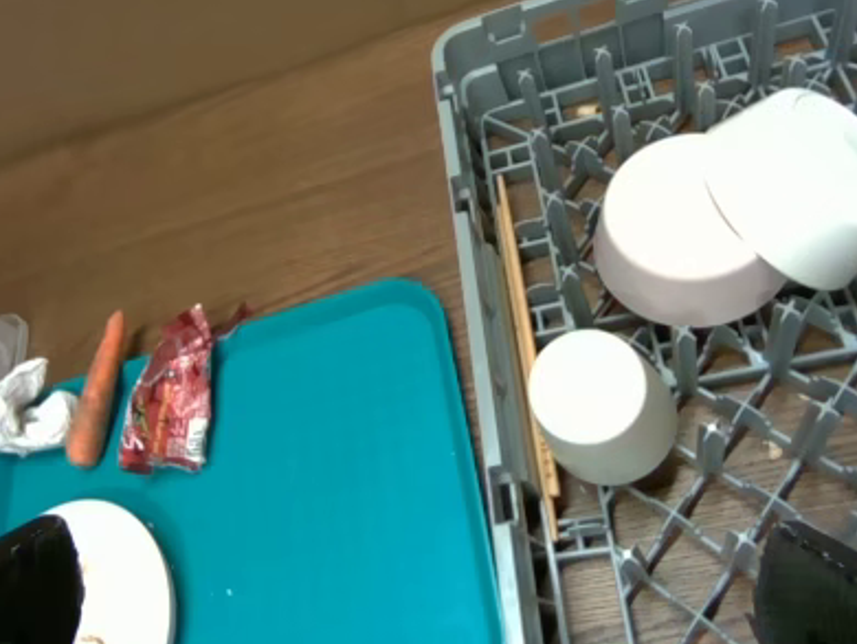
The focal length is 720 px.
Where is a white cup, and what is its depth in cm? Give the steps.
Position in the image: (600, 396)
Edges: (545, 434), (657, 378)
Size in pixels = sqrt((657 - 545)^2 + (434 - 378)^2) = 125 px
Physical size: about 5.9 cm
Distance = focal length * physical size / size in pixels = 720 * 5.9 / 125 = 34.0 cm
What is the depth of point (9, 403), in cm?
58.1
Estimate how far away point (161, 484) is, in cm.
54.8
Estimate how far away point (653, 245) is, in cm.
39.7
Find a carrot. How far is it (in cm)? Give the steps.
Position in the image: (97, 396)
Edges: (79, 466), (115, 312)
Size in pixels = sqrt((115 - 79)^2 + (466 - 312)^2) = 158 px
Physical size: about 13.3 cm
Distance = focal length * physical size / size in pixels = 720 * 13.3 / 158 = 60.6 cm
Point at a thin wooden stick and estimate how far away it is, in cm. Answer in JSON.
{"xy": [502, 192], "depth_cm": 53.8}
